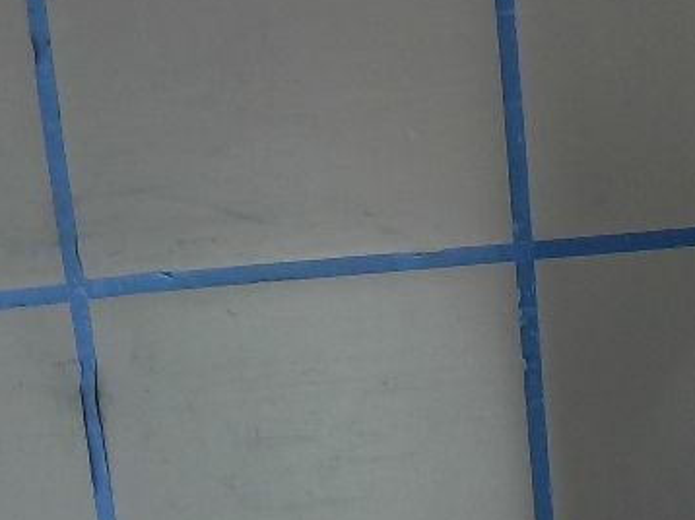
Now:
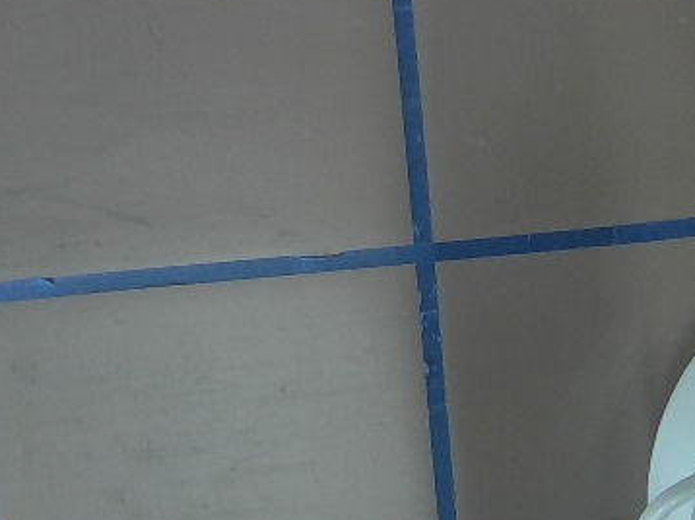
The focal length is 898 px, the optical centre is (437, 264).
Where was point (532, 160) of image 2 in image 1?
[632, 159]
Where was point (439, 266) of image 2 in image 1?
[538, 264]
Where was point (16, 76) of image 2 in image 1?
[140, 82]
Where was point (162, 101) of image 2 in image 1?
[274, 105]
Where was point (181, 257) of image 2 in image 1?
[290, 253]
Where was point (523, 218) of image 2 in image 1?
[622, 217]
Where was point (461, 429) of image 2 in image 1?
[558, 425]
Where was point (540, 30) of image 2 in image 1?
[641, 31]
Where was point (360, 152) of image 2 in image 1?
[462, 152]
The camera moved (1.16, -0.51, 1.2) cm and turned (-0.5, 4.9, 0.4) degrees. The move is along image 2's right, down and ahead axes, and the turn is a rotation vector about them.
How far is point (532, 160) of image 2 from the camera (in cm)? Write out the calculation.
Match in image 1: (632, 159)
Lens distortion: small
Corrected for the turn = (632, 159) rotated by (0.5, -4.9, -0.4) degrees = (552, 152)
Shift in x = 552 - 532 = 20 px
Pixels from centre = 552 - 437 = 115 px
Depth = (focal length × move right - pixels from centre × move ahead) / shift = (898 × 1.16 - 115 × 1.2) / 20 = (1041.68 - 138) / 20 = 903.68 / 20 = 45.2 cm
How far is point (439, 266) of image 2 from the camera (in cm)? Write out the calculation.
Match in image 1: (538, 264)
Lens distortion: small
Corrected for the turn = (538, 264) rotated by (0.5, -4.9, -0.4) degrees = (461, 256)
Shift in x = 461 - 439 = 22 px
Pixels from centre = 461 - 437 = 24 px
Depth = (focal length × move right - pixels from centre × move ahead) / shift = (898 × 1.16 - 24 × 1.2) / 22 = (1041.68 - 28.8) / 22 = 1012.88 / 22 = 46.0 cm
